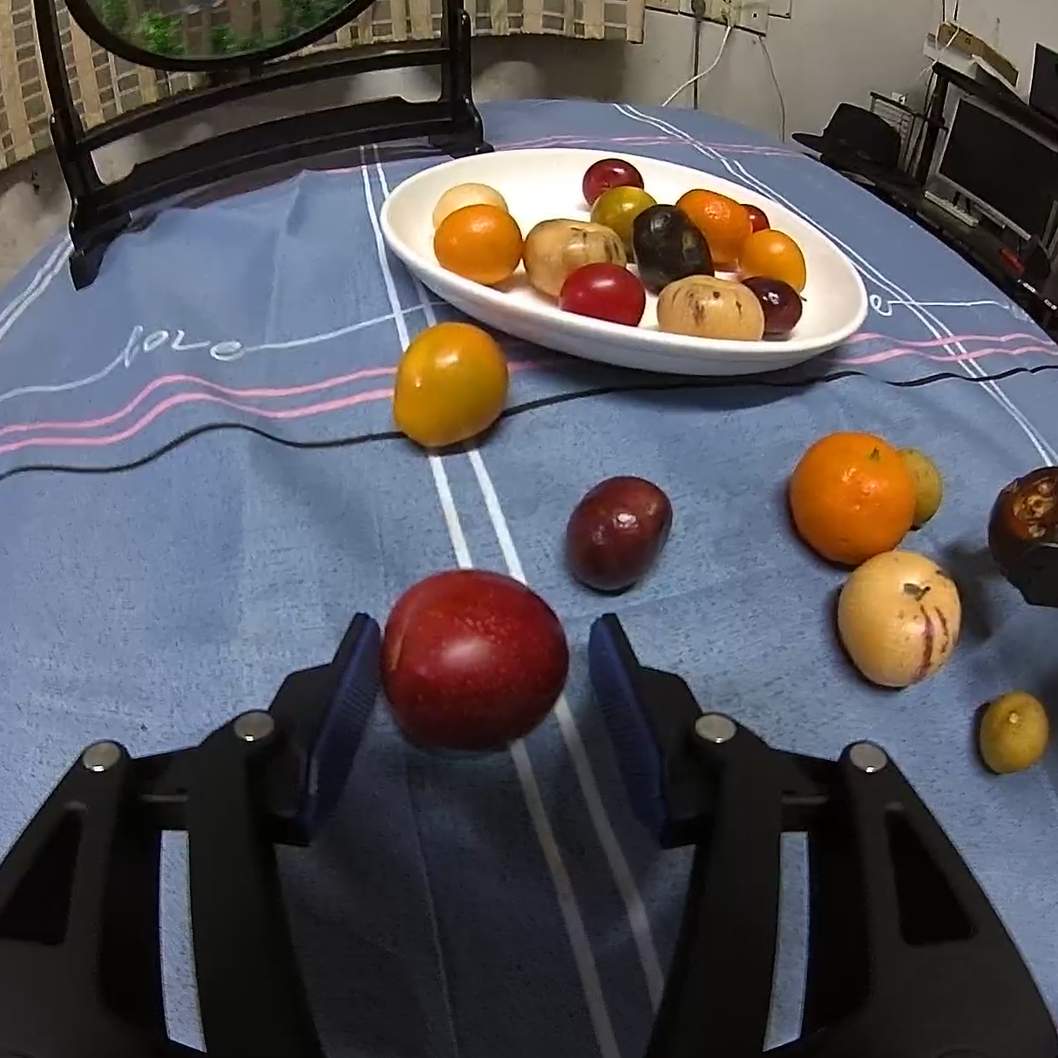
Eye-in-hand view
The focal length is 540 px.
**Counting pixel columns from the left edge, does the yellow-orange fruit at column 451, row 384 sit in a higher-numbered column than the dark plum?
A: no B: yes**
A

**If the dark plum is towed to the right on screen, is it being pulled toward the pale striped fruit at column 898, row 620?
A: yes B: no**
A

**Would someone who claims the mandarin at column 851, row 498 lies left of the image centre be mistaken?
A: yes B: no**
A

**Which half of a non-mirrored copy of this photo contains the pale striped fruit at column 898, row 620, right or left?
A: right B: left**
A

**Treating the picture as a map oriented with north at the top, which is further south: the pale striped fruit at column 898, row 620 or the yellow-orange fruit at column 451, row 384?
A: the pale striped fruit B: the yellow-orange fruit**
A

